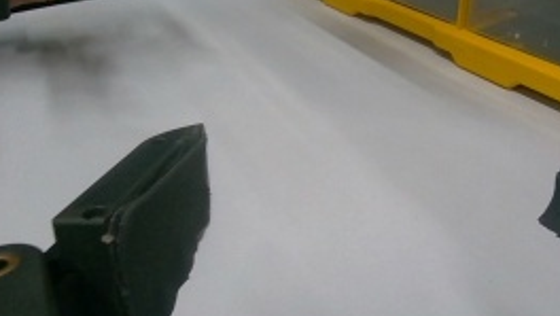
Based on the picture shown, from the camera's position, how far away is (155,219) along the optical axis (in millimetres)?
66

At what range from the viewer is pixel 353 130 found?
0.289m

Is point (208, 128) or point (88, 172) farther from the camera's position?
point (208, 128)

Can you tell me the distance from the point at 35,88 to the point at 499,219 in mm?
358

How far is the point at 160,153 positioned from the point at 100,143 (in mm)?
256

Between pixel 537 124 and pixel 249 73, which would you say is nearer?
pixel 537 124

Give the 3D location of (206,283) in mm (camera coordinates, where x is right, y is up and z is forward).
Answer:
(-31, -54, 210)

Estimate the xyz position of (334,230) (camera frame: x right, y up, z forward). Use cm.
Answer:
(2.7, -3.5, 22.4)

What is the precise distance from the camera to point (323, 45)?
39.9 centimetres

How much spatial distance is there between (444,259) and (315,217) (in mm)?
66

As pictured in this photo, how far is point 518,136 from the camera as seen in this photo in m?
0.263

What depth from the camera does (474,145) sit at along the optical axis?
0.262 m

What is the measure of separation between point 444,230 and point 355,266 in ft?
0.155

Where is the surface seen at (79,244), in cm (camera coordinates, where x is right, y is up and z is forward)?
(-2.3, -1.0, 5.8)

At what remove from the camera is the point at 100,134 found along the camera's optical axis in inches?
12.57

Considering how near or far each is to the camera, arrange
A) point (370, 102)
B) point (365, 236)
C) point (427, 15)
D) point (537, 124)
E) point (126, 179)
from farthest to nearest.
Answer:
point (427, 15)
point (370, 102)
point (537, 124)
point (365, 236)
point (126, 179)

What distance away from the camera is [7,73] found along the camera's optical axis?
42.0 cm

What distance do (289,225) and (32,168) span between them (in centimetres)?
16.8

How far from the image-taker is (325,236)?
22.1 centimetres

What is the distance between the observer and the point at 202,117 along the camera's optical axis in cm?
32.2

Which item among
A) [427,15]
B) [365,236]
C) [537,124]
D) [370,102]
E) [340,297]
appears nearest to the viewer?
[340,297]

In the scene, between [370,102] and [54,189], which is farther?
[370,102]

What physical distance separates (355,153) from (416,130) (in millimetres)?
45
